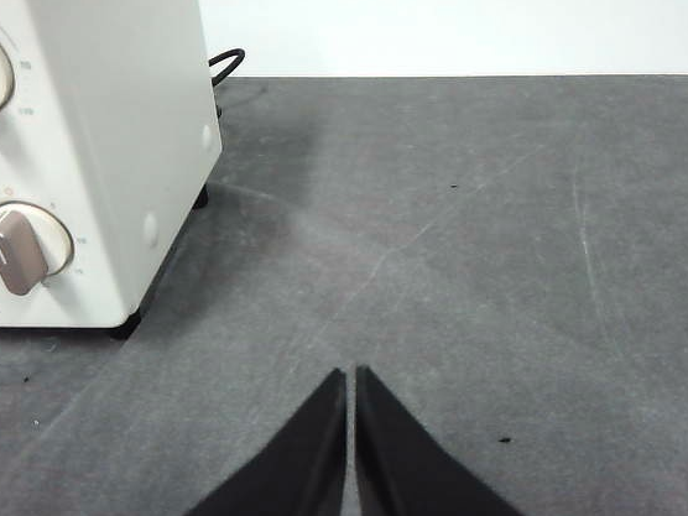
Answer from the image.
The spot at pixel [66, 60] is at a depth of 8.4 inches.
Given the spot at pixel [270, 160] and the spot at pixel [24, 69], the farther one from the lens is the spot at pixel [270, 160].
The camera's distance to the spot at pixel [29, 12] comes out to 7.5 inches.
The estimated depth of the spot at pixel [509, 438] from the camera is 9.6 inches.
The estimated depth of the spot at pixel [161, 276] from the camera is 13.7 inches.
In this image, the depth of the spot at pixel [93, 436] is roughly 9.9 inches.
